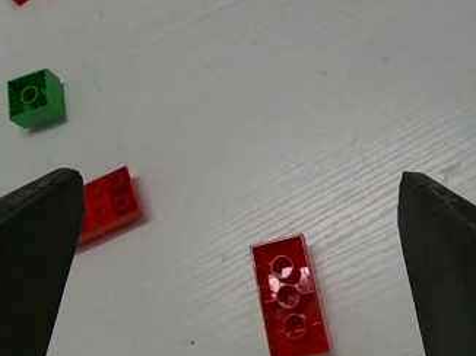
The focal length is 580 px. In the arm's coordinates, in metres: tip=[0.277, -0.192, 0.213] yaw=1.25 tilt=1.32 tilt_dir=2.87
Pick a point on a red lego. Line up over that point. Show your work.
Red lego: pixel (289, 298)
Where the gripper would land: (310, 289)
Offset right in the picture: about -0.011 m
Offset up in the picture: about -0.005 m
Picture right, in the arm's axes = (cos(yaw), sin(yaw)) = (cos(1.25), sin(1.25)) = (0.315, 0.949)
Picture up, in the arm's axes = (-sin(yaw), cos(yaw)) = (-0.949, 0.315)
Move = offset right * picture right + offset up * picture up = -0.011 * (0.315, 0.949) + (-0.005) * (-0.949, 0.315) = (0.001, -0.012) m
New position = tip + move = (0.277, -0.192) + (0.001, -0.012) = (0.278, -0.204) m
Length of the move = sqrt(0.001^2 + (-0.012)^2) = 0.012 m
Already lined up (within 0.02 m)? 0.012 < 0.02, so yes
